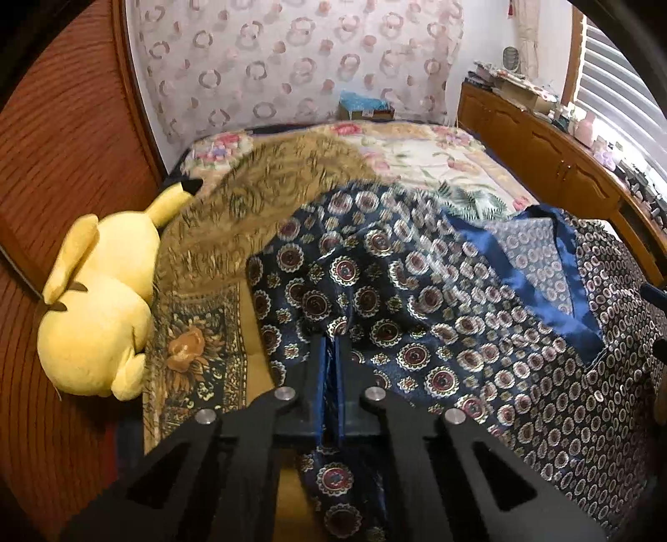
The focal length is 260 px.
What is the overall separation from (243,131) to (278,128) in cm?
16.4

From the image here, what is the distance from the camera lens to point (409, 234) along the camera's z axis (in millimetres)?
158

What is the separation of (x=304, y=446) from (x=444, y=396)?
8.0cm

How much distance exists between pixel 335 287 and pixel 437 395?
7.6cm

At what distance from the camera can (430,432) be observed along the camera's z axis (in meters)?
0.058

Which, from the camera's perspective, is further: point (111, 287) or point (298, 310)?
point (111, 287)

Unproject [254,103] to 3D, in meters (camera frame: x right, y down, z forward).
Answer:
(-0.517, -1.164, 1.377)

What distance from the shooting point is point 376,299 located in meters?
0.130

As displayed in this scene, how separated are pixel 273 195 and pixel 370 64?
5.942 ft

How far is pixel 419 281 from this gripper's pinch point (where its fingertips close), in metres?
0.060

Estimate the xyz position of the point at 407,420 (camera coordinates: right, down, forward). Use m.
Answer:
(0.022, 0.041, 0.063)

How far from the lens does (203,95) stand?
1.227m

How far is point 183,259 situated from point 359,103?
1.751 m

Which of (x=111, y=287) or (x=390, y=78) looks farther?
(x=390, y=78)

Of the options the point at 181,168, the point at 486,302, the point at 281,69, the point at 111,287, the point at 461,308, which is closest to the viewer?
the point at 461,308

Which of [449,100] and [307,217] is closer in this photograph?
[307,217]

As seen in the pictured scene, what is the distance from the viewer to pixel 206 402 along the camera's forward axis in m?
0.107

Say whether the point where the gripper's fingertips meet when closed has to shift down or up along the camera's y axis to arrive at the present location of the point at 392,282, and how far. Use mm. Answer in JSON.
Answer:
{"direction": "up", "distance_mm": 31}

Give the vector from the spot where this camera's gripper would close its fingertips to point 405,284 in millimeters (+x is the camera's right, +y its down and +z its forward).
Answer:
(40, -30, 3)

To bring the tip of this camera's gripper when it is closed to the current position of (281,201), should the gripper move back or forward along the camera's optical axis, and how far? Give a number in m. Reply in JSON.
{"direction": "forward", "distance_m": 0.032}

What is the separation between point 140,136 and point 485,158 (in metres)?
1.435

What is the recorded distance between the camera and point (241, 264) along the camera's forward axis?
0.504ft

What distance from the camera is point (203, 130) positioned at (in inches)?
56.04

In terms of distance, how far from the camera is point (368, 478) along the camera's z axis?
0.080m

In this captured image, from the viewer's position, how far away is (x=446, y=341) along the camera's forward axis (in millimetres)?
131

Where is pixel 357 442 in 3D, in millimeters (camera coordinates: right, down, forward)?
(7, 48, 62)

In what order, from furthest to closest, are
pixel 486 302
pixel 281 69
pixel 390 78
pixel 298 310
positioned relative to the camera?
1. pixel 390 78
2. pixel 281 69
3. pixel 486 302
4. pixel 298 310
